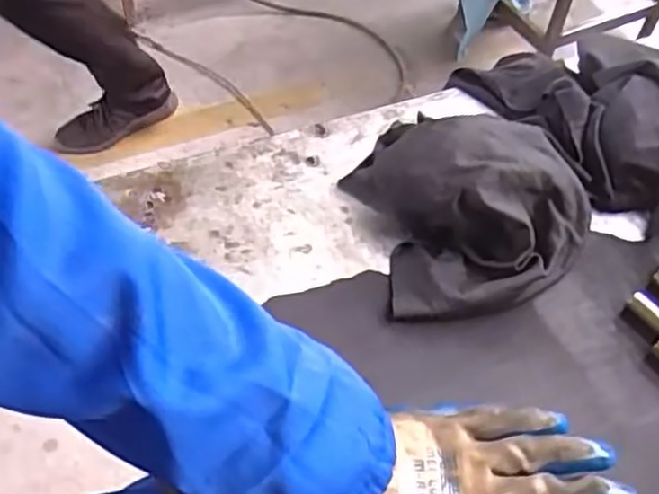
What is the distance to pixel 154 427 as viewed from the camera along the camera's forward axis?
283 mm

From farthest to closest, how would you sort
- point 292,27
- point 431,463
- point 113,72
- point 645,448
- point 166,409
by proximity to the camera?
point 292,27 → point 113,72 → point 645,448 → point 431,463 → point 166,409

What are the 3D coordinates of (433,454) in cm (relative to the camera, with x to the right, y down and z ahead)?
(5.3, 10.5, 35.3)

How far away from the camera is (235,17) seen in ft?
5.792

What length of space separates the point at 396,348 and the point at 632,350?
0.154 meters

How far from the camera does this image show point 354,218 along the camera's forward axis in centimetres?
50.5

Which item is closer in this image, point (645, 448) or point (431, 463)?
point (431, 463)

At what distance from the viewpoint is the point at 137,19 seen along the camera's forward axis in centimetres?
173.7

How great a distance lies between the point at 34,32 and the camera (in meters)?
1.214

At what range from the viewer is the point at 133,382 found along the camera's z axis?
0.274 metres

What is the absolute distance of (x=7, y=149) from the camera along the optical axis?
27.2 cm

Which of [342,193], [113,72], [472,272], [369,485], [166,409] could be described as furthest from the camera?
[113,72]

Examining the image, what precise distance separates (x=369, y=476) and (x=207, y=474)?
0.239 feet

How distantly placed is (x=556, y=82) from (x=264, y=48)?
129.3 cm

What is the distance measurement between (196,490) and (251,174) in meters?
0.275

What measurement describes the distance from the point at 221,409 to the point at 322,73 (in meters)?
1.480

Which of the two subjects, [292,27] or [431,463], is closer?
[431,463]

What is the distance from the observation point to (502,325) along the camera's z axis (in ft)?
1.511

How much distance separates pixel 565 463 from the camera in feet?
1.232

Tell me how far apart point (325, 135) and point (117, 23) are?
90.3cm

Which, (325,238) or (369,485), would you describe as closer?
(369,485)

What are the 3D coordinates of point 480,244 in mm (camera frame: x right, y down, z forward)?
(104, -2, 478)

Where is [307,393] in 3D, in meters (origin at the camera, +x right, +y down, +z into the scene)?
(-0.010, 0.065, 0.311)
